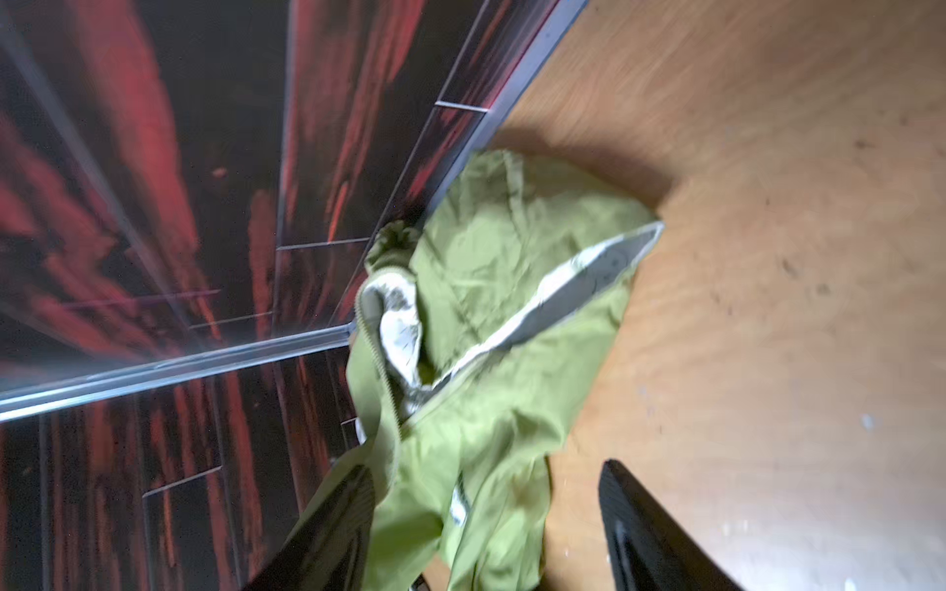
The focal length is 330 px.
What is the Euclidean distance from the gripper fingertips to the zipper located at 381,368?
29.3 centimetres.
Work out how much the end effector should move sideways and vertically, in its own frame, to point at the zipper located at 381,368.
Left by 10.9 centimetres / down by 14.7 centimetres.
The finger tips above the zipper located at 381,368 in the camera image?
No.
